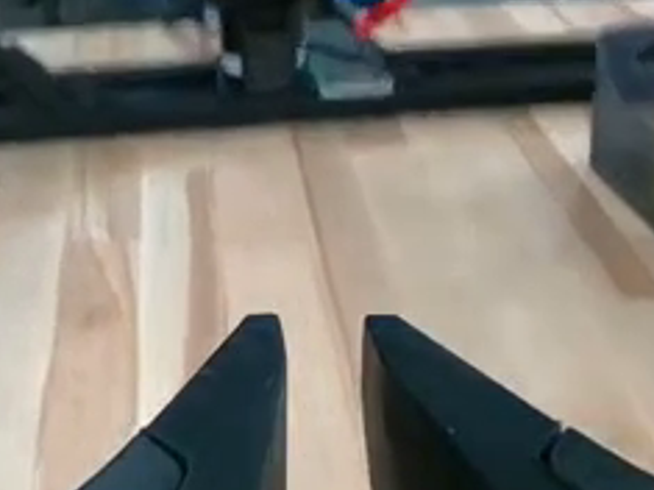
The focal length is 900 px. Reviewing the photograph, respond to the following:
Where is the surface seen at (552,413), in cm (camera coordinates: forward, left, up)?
(40.4, -9.6, -7.2)

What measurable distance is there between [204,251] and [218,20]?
0.175 metres

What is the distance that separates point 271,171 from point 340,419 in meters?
0.209

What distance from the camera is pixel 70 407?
0.398 m

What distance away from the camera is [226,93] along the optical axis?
1.966ft

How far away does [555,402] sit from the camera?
0.408 meters

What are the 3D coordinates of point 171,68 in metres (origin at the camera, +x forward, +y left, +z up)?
(0.636, 0.112, 0.126)

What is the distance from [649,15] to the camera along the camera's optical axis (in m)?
0.761

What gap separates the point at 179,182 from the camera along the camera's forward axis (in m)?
0.548

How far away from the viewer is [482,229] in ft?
1.690

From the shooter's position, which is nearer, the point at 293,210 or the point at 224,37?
the point at 293,210

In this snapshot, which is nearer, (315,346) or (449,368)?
(449,368)

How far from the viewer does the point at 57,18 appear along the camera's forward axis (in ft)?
8.932

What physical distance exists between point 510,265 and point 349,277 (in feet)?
0.283

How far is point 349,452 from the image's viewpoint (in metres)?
0.382

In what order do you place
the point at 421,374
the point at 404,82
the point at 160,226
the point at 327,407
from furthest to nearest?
the point at 404,82
the point at 160,226
the point at 327,407
the point at 421,374

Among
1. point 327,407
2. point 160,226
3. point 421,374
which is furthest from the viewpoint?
point 160,226

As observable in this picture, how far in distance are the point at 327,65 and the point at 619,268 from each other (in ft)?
0.790

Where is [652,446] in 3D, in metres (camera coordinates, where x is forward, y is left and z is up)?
(0.390, -0.134, -0.083)

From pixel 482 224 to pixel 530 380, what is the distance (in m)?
0.122

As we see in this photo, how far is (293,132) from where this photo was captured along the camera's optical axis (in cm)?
60.2

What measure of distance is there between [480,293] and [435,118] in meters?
0.186

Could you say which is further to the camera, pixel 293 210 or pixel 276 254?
pixel 293 210
